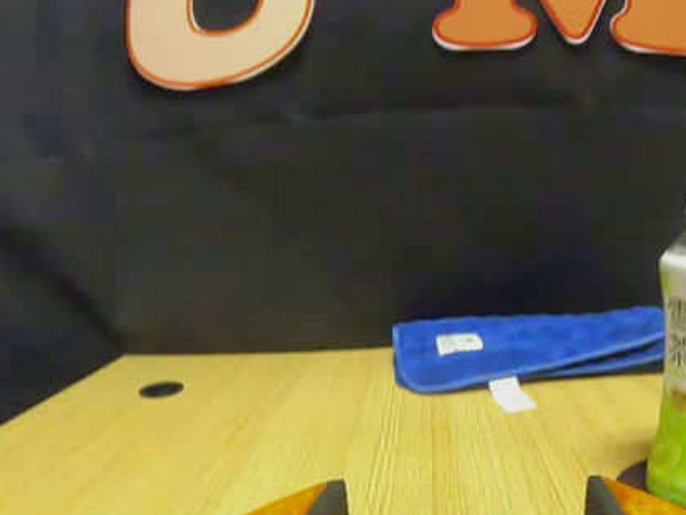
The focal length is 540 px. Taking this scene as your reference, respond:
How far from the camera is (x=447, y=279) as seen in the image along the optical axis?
2.129 feet

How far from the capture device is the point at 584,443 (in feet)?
1.204

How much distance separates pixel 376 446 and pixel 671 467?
0.812ft

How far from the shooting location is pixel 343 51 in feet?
1.954

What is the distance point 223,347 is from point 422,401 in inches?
12.93

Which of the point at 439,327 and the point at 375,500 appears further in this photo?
the point at 439,327

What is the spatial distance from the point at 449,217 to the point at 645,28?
362 millimetres

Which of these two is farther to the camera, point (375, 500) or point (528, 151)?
point (528, 151)

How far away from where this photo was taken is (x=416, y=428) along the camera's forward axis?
1.485 ft

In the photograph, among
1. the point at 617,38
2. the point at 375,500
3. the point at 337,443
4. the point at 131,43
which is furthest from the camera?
the point at 131,43

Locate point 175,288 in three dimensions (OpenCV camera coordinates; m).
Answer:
(-0.233, 0.045, 0.705)

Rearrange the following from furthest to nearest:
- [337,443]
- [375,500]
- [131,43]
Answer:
[131,43] → [337,443] → [375,500]

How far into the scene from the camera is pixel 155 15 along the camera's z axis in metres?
0.609

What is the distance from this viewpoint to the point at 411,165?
61.8 cm

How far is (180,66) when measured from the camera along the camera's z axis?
62.5 cm

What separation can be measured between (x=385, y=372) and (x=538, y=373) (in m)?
0.187

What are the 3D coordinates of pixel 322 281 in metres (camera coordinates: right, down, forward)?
(-0.027, 0.035, 0.680)

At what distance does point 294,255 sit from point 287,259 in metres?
0.012

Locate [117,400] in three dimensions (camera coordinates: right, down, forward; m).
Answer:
(-0.279, 0.187, 0.577)

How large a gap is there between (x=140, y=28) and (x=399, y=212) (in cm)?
45.1

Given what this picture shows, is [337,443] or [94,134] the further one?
[94,134]

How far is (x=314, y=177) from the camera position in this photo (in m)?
0.644

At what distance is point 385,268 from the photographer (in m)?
0.661
